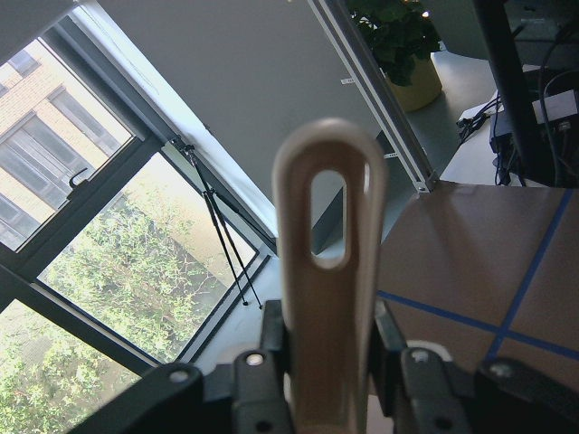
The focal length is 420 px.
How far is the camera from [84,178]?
1.69 meters

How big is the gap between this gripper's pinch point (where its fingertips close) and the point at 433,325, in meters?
0.45

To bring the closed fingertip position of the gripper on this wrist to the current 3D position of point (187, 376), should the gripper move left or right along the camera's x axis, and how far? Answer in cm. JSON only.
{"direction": "left", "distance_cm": 3.8}

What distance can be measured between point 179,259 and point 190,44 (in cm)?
97.3

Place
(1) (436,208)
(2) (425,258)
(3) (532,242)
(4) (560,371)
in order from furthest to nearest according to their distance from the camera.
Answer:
1. (1) (436,208)
2. (2) (425,258)
3. (3) (532,242)
4. (4) (560,371)

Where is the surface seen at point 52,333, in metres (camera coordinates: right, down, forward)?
(-0.985, 0.475, 1.699)

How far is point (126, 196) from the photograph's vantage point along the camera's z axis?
1816 millimetres

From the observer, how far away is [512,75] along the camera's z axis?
2.006 ft

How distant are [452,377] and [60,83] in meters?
1.83

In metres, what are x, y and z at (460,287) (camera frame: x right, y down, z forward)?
(0.222, 0.098, 0.573)

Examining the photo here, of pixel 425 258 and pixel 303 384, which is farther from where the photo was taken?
pixel 425 258

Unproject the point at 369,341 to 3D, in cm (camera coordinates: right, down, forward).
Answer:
(2.4, 4.1, 13.7)

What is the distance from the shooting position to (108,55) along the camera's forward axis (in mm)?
1587

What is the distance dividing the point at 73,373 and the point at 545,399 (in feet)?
6.74

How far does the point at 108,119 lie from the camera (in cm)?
170.9

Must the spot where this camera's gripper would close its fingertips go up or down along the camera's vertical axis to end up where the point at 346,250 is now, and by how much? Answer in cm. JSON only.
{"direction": "up", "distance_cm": 2.8}

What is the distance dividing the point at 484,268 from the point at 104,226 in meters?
1.61

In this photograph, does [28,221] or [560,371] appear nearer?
[560,371]

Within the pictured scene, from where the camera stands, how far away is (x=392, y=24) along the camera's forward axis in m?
2.00

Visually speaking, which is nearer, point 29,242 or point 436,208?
point 436,208

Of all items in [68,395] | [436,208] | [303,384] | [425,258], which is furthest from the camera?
[68,395]

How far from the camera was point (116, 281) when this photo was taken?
1.85m

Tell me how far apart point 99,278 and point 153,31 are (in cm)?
103.1

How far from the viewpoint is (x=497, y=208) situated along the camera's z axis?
2.056ft

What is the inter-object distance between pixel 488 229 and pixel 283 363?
1.845 ft

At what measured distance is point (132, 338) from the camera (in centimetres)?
193.1

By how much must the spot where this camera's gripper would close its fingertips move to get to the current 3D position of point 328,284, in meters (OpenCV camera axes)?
(-0.001, -0.017, -0.029)
